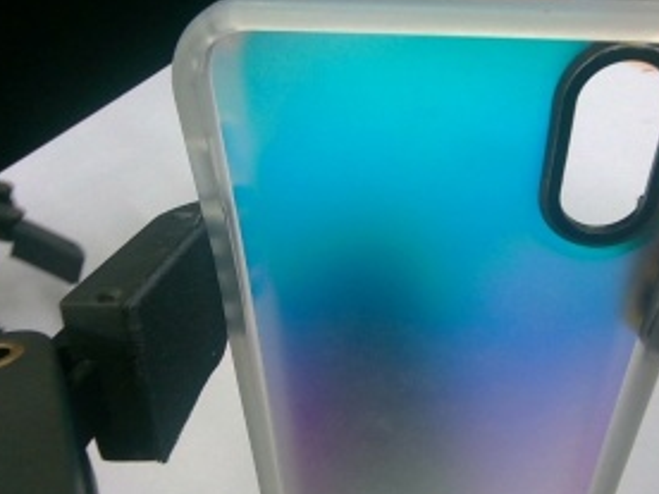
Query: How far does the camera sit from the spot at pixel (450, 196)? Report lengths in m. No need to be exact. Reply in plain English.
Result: 0.08 m from the camera.
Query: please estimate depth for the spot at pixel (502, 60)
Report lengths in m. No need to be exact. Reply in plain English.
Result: About 0.07 m.
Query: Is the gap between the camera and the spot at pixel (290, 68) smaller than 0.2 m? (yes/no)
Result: Yes.
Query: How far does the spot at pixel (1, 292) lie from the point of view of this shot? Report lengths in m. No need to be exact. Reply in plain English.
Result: The depth is 0.40 m.
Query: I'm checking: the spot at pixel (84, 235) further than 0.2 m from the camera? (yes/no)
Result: Yes.
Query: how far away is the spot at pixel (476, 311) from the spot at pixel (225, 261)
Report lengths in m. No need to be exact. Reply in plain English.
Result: Looks like 0.04 m.
